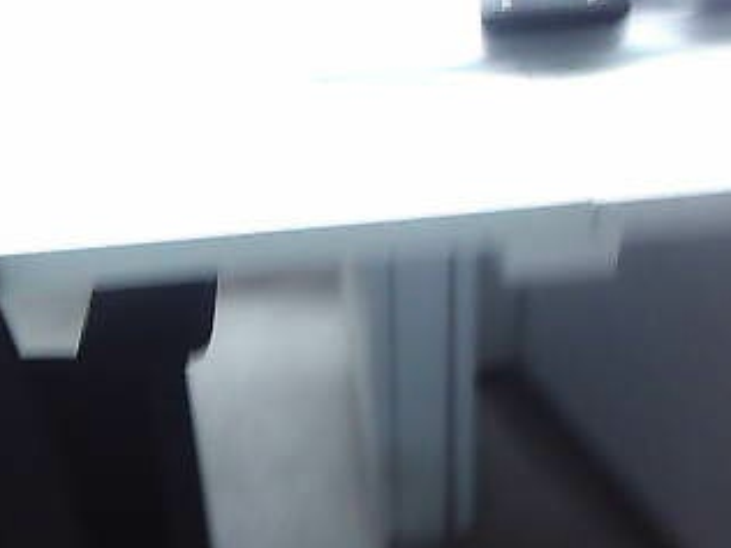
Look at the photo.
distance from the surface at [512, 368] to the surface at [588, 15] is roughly 121.0 cm
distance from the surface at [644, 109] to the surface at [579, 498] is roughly 105.5 cm
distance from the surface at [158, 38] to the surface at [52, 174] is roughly 22.6 cm
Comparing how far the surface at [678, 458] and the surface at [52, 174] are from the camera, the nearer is the surface at [52, 174].
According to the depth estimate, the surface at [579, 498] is 157.4 cm from the camera.
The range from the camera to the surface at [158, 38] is 76.5 cm.
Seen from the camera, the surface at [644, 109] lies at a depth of 61.9 cm.
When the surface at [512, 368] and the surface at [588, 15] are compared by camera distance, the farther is the surface at [512, 368].
